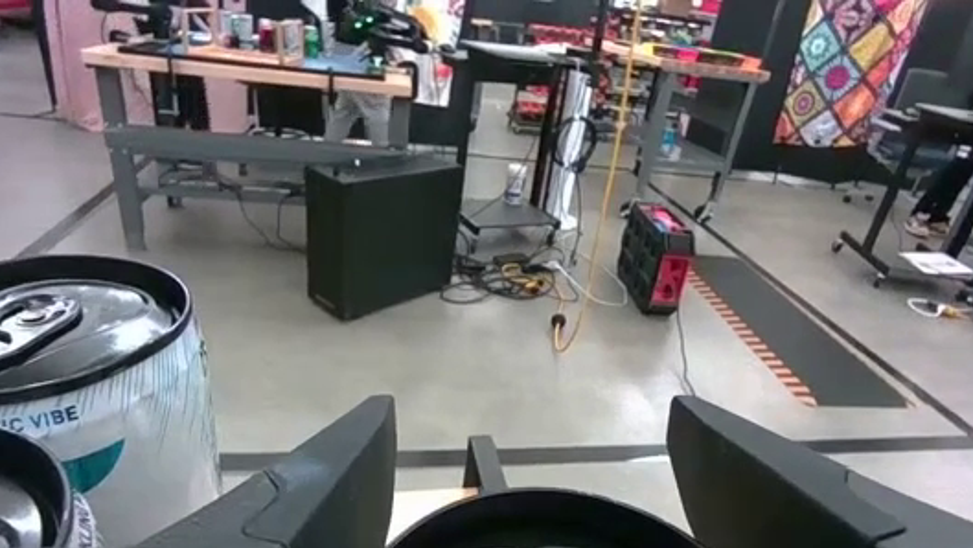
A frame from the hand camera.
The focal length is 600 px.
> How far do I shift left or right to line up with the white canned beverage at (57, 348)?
My estimate is 8.9 cm left.
